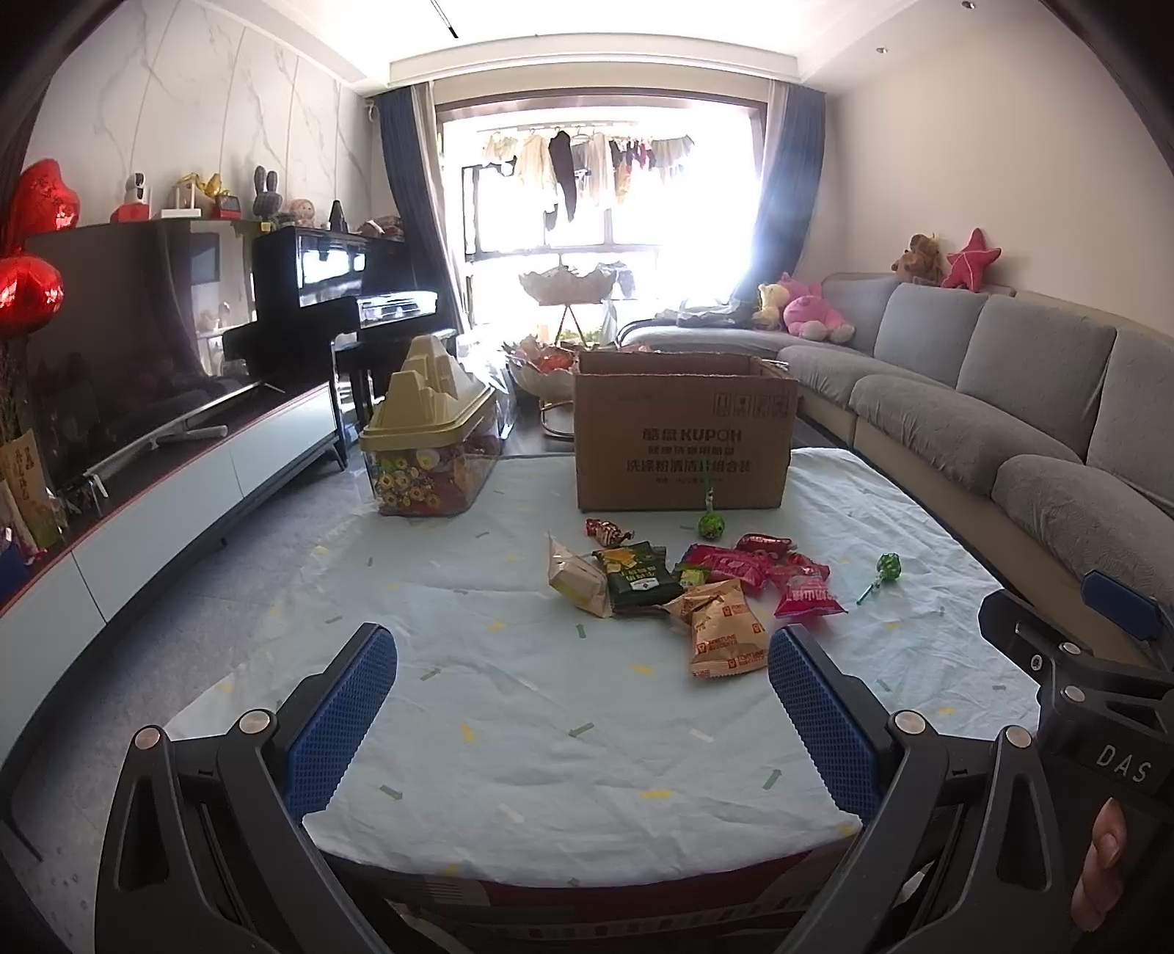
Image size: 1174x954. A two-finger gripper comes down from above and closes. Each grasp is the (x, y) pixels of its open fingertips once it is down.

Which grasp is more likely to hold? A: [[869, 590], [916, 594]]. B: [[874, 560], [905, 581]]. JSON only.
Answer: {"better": "B", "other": "slips"}

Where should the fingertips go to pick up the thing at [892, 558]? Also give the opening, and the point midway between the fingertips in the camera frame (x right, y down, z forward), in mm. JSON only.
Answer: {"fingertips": [[863, 571], [908, 575]], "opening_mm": 51, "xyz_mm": [281, 68, 344]}

